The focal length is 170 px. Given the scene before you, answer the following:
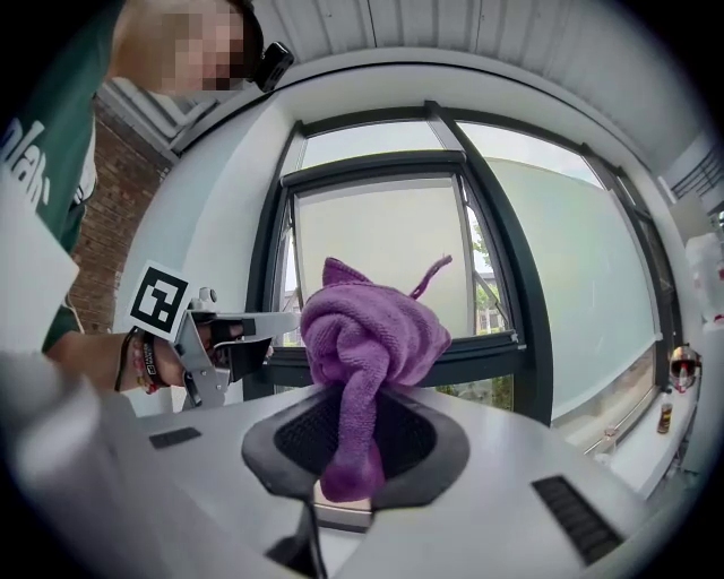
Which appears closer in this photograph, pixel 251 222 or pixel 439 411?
pixel 439 411

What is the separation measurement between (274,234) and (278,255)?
0.085 meters

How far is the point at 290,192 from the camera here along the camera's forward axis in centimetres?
69.3

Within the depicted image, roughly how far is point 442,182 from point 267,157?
839 millimetres

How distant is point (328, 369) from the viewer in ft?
0.309

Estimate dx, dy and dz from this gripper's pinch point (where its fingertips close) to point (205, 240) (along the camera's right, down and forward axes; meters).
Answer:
(-0.437, -0.207, 0.270)

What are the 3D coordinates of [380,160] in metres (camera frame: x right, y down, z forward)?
(0.083, -0.564, 0.609)

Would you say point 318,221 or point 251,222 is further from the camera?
point 318,221

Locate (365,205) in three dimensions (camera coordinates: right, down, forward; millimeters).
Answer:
(24, -417, 748)

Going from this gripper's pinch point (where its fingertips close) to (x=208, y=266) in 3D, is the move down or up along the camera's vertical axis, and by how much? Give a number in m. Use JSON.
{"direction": "up", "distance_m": 0.133}

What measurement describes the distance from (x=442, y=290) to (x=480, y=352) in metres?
0.340

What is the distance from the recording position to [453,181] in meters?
0.665

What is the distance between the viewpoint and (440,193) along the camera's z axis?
700mm

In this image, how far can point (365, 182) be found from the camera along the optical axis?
2.318ft

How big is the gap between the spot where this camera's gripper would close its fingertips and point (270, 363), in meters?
0.508

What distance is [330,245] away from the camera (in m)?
0.764

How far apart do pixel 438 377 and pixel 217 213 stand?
31.86 inches

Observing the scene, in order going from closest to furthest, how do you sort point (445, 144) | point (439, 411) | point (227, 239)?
point (439, 411)
point (227, 239)
point (445, 144)

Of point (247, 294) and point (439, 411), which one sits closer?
point (439, 411)

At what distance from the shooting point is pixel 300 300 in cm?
76.3

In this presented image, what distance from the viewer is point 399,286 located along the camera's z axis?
0.716 metres

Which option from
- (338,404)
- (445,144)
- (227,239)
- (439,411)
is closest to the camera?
(439,411)

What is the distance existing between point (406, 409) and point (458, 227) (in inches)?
32.65

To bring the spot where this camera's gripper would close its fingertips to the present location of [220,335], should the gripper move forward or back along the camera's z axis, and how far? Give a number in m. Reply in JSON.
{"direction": "forward", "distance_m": 0.055}

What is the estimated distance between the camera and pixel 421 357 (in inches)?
4.07

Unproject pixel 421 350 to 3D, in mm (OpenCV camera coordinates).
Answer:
(38, 36, 103)

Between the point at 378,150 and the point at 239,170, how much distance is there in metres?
0.719
